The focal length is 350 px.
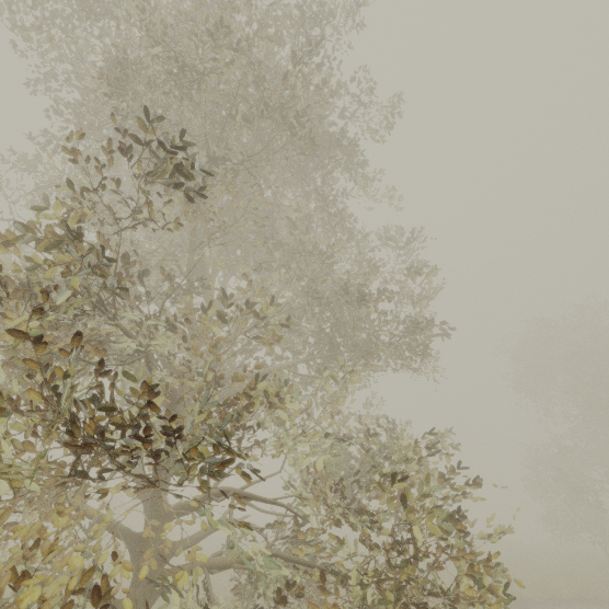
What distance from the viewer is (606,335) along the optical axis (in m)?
23.1

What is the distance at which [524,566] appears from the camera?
19.9 metres

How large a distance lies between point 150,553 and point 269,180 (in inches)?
310

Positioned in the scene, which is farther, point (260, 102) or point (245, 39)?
point (260, 102)

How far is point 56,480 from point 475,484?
16.8 feet

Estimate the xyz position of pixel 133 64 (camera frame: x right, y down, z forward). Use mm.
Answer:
(-2619, -3695, 5513)

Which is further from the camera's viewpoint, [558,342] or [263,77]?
[558,342]

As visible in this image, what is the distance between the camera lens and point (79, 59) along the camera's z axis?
21.9 ft

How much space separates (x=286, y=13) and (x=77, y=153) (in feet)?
23.0

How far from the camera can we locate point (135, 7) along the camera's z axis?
541 cm

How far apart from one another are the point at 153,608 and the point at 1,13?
16073 millimetres

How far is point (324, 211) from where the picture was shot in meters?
9.24

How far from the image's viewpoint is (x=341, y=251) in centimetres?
896

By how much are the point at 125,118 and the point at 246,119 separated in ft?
6.35

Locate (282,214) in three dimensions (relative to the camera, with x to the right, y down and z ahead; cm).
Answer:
(-54, -226, 882)

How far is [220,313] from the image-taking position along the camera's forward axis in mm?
4985

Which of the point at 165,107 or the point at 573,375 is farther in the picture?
the point at 573,375

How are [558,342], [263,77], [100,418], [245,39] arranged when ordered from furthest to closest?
1. [558,342]
2. [263,77]
3. [245,39]
4. [100,418]

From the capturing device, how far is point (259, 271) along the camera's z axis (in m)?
8.72

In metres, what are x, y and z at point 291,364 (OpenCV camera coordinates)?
(-0.28, 1.42, 8.36)

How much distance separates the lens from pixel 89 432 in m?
2.25

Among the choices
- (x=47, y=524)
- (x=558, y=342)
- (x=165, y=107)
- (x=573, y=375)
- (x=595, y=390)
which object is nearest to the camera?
(x=165, y=107)

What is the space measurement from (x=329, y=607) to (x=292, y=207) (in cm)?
705
